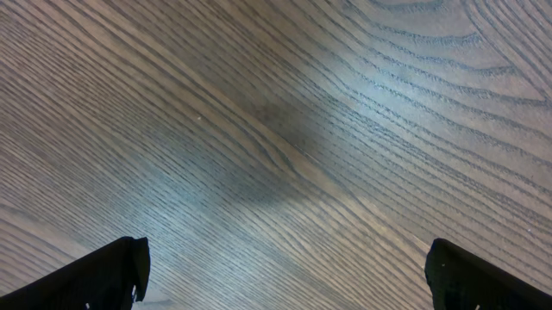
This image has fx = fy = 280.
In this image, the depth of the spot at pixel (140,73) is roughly 17.8cm.
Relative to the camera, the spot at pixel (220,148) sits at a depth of 19.0cm.
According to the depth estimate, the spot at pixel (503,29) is 16.5cm from the camera.
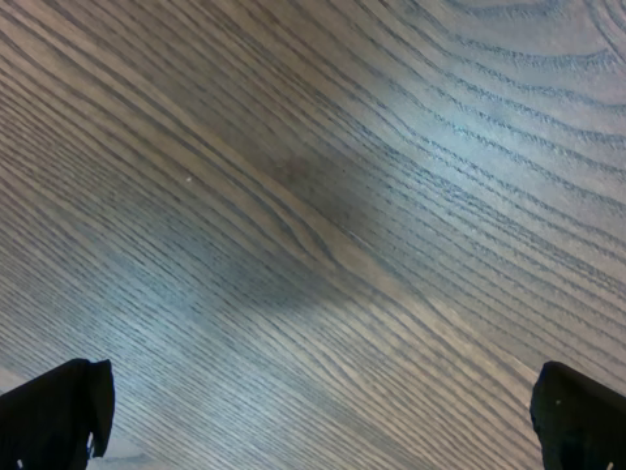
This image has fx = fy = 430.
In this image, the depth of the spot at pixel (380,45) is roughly 16.8cm.
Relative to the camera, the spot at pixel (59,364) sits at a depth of 21.1cm.
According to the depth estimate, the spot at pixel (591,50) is 16.7cm from the camera.
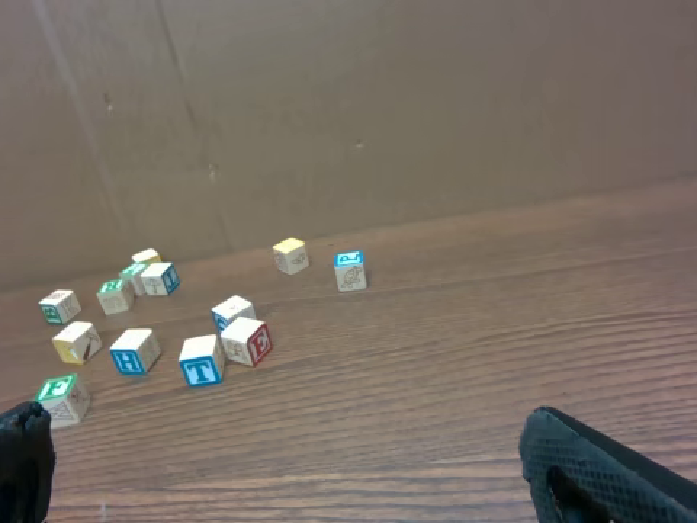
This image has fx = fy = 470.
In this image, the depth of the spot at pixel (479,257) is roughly 52.2cm.
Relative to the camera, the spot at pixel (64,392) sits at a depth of 36.3cm.
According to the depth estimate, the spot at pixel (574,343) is 37.8cm from the camera.
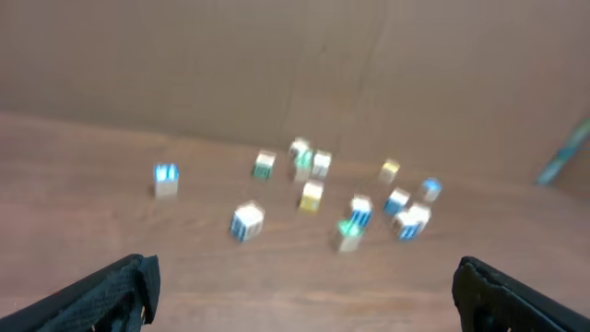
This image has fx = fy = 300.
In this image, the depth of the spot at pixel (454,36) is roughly 62.3cm.
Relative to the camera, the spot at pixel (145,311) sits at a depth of 9.0cm.
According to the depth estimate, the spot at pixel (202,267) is 34.6cm from the camera.
